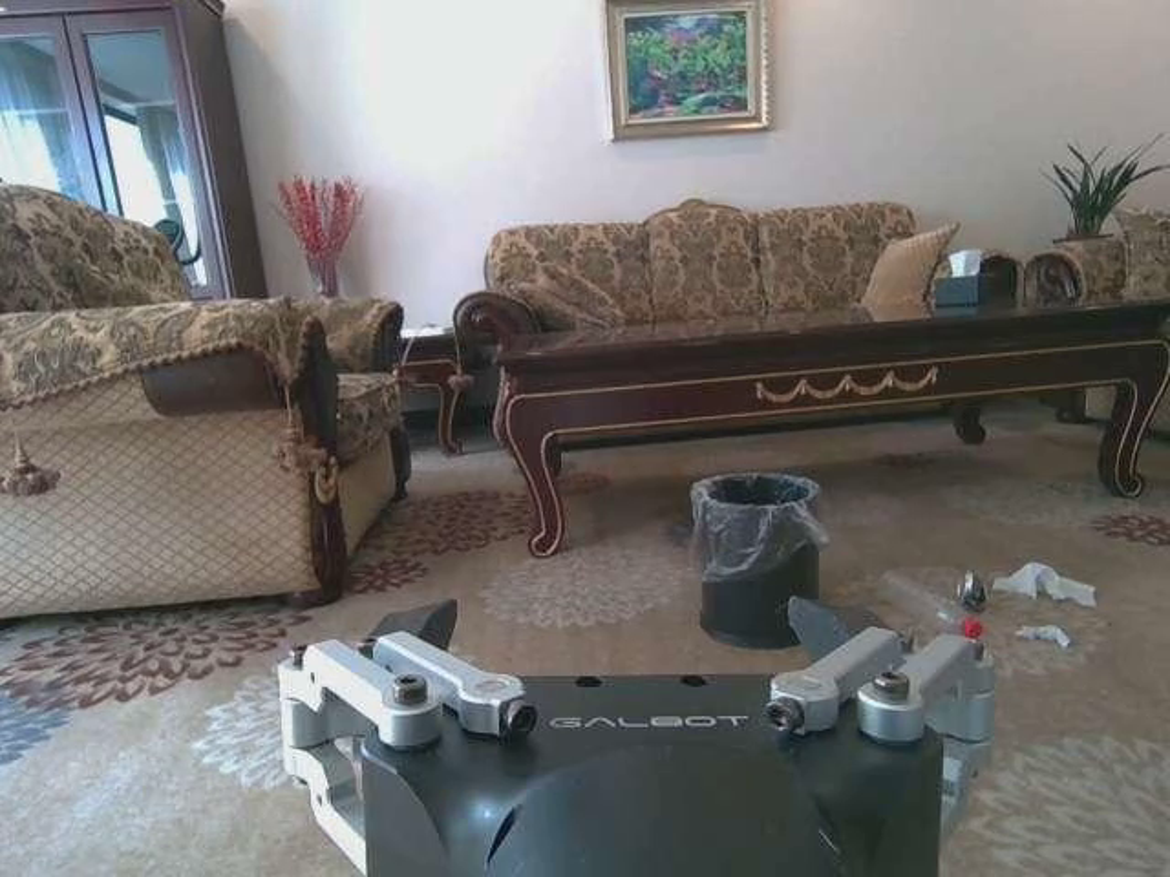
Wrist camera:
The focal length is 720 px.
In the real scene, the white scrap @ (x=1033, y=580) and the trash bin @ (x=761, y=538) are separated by 59 centimetres, point to point.
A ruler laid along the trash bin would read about 34 centimetres.
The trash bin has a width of 20 centimetres.
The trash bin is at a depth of 120 centimetres.
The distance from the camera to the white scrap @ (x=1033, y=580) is 136 centimetres.
